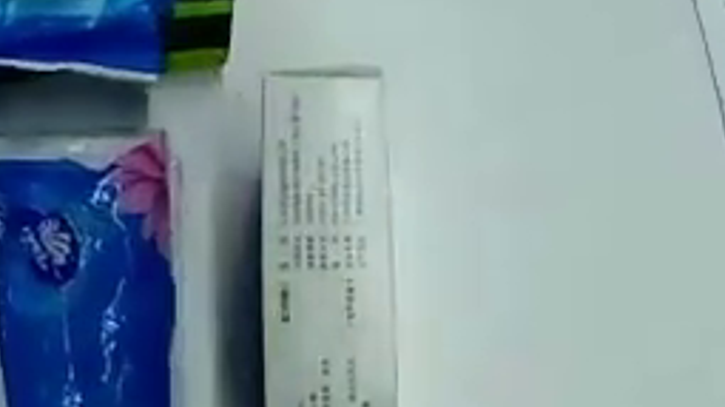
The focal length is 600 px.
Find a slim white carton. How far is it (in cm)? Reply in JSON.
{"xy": [331, 325], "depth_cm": 11.9}
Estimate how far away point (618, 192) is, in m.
0.200
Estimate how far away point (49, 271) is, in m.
0.121
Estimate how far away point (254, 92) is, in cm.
19.3
